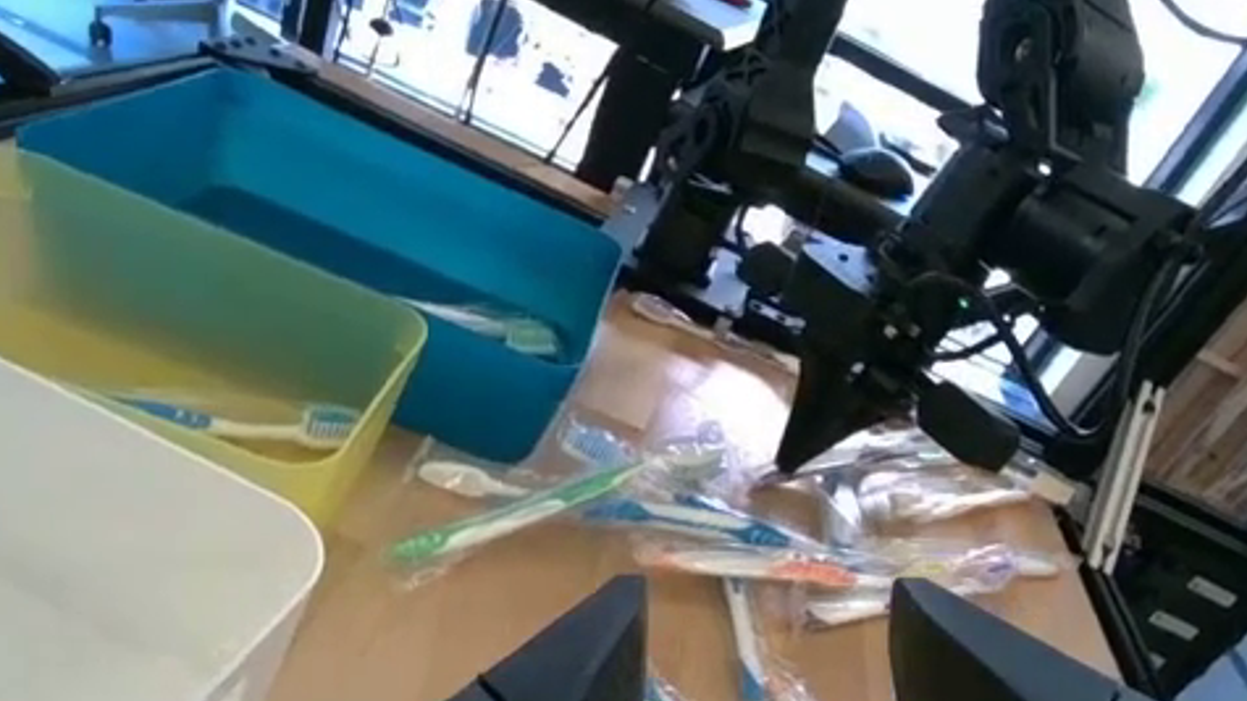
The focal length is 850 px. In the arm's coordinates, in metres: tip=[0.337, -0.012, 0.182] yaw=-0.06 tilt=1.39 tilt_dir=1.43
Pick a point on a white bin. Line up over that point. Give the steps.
White bin: pixel (82, 573)
Going straight down, the gripper lands: below the picture
Gap right in the picture ~ -0.140 m
Gap up in the picture ~ 0.122 m
Picture right, in the arm's axes = (cos(yaw), sin(yaw)) = (cos(-0.06), sin(-0.06)) = (0.998, -0.060)
Picture up, in the arm's axes = (-sin(yaw), cos(yaw)) = (0.060, 0.998)
Move = gap right * picture right + gap up * picture up = -0.140 * (0.998, -0.060) + 0.122 * (0.060, 0.998) = (-0.132, 0.130) m
New position = tip + move = (0.337, -0.012) + (-0.132, 0.130) = (0.205, 0.118) m
Distance to move = sqrt((-0.132)**2 + 0.130**2) = 0.185 m
Lined up already (within 0.02 m)? 0.185 >= 0.02, so no
